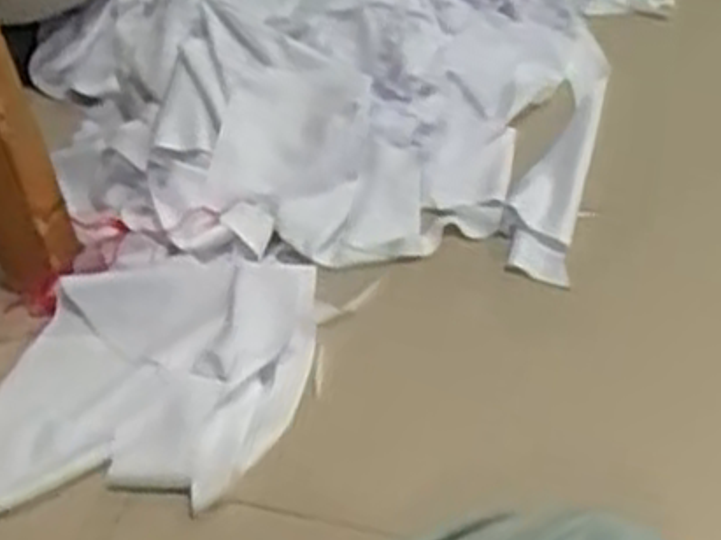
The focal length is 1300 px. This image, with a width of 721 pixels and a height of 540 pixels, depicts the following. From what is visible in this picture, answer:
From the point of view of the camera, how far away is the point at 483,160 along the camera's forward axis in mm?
838

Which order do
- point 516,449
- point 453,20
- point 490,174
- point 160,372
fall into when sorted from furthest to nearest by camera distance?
point 453,20 → point 490,174 → point 160,372 → point 516,449

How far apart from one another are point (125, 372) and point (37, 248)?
108 mm

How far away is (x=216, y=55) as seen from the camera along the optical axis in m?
0.893

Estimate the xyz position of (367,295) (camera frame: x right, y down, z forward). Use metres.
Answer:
(0.004, 0.015, 0.774)

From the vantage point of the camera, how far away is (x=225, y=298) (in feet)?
2.498

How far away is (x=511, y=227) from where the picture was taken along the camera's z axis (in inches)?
30.98

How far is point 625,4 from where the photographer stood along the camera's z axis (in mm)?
982

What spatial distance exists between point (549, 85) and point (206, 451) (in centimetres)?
37.6

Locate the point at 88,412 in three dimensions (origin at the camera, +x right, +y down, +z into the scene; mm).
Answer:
(-148, 78, 729)

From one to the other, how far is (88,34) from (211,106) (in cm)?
23.4

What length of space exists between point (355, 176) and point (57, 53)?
33.4 cm

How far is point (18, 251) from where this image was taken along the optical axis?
82.2 cm

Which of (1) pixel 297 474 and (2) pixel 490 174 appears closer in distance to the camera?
(1) pixel 297 474

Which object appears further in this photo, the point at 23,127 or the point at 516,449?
the point at 23,127

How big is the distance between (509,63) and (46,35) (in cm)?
38.9

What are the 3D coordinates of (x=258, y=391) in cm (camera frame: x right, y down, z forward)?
(-5.4, 6.6, 70.8)

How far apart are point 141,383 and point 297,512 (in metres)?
0.138

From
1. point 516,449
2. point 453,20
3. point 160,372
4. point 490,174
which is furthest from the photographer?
point 453,20

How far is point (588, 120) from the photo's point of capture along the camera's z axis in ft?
2.810

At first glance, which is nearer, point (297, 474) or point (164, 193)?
point (297, 474)

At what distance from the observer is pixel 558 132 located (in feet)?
2.810

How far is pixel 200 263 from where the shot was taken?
0.788m
